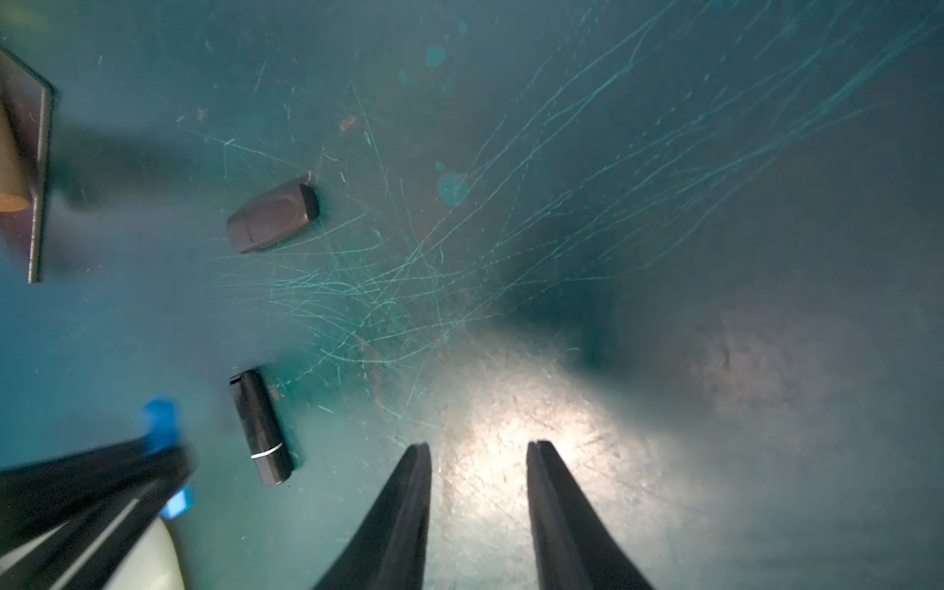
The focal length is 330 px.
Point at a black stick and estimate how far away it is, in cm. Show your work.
Location: (261, 429)
Edge pixels: (241, 372), (281, 482)
Apparent size = √((281 - 241)² + (482 - 372)²) = 117 px
Actual size ≈ 5.8 cm
Depth = focal length · actual size / apparent size = 330 · 5.8 / 117 = 16.4 cm
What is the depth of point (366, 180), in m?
0.142
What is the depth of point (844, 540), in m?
0.097
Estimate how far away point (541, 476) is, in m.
0.080
